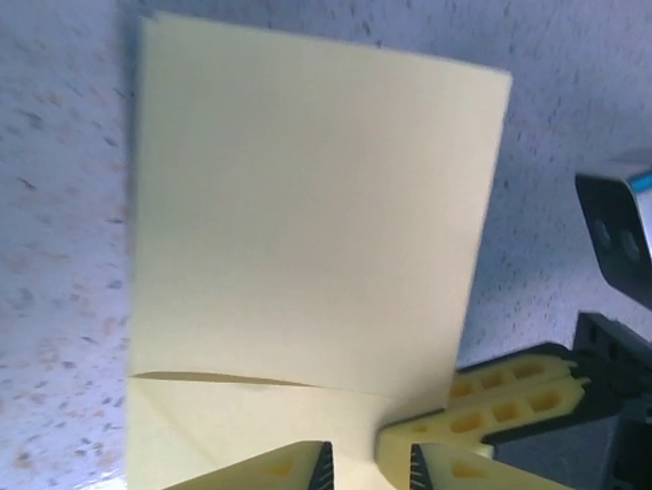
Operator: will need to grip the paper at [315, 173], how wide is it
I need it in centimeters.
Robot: 9.8 cm
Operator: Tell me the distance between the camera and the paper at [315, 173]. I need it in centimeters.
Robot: 14.7 cm
